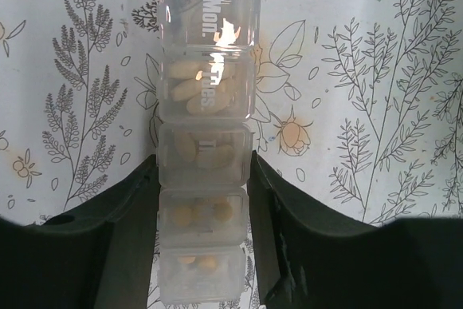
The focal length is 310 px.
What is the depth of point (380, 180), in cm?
17.6
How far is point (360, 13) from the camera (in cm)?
15.6
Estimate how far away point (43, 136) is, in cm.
14.9
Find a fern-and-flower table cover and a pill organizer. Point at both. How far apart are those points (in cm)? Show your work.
Fern-and-flower table cover: at (357, 119), depth ≈ 16.7 cm
Pill organizer: at (194, 275), depth ≈ 14.5 cm
Offset across the image ≈ 11.3 cm
Depth offset = 16.7 − 14.5 = 2.2 cm
Distance = √(offset across the image² + depth offset²) = √(11.3² + 2.2²) = 11.5 cm
